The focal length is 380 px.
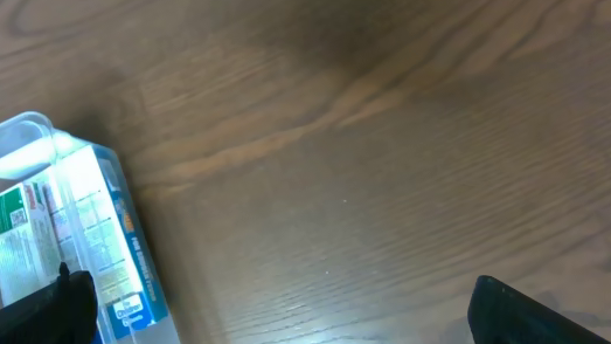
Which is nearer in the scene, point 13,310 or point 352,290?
point 13,310

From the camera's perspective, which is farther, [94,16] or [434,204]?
[94,16]

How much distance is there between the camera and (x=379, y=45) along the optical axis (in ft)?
1.112

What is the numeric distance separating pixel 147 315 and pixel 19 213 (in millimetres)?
139

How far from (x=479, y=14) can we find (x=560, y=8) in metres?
0.062

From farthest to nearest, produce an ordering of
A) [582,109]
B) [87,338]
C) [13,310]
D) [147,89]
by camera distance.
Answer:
[147,89] > [582,109] > [87,338] > [13,310]

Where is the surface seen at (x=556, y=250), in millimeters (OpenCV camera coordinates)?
(194, 61, 306)

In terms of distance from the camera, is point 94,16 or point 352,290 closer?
point 352,290

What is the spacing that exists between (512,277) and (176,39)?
365mm

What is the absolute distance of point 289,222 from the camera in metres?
0.334

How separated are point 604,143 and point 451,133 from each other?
0.371ft

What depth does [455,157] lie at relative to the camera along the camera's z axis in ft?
1.056

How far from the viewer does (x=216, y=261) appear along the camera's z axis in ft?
1.113

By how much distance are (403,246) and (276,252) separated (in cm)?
10.8

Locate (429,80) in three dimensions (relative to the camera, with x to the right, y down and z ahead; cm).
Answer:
(10.6, -7.9, 33.0)

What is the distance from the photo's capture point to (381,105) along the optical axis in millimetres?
334

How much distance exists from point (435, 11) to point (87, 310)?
34.5 cm

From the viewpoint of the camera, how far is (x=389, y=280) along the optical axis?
1.048 ft

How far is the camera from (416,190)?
32.3 centimetres

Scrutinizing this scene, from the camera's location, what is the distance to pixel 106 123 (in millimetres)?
367

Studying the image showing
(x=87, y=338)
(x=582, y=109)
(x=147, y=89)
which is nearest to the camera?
(x=87, y=338)

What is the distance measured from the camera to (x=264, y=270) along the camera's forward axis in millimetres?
333

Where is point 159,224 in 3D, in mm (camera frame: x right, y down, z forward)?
(-138, 49, 350)
